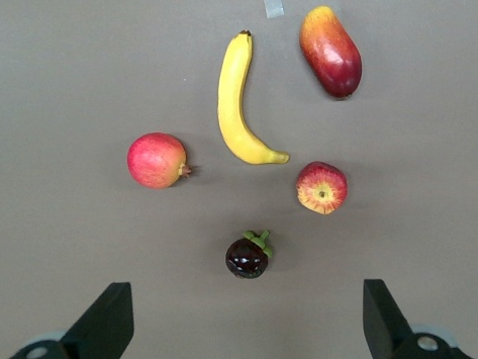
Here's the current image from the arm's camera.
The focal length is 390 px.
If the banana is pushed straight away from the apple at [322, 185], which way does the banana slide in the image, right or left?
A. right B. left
B
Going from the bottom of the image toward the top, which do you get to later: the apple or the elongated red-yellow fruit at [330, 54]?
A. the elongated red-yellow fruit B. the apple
A
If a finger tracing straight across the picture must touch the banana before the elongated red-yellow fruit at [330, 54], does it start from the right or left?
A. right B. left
B
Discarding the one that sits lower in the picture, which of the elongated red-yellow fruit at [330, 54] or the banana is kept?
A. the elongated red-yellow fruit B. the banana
A
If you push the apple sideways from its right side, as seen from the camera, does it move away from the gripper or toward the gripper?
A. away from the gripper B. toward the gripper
B
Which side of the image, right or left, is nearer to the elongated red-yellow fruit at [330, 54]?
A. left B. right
B
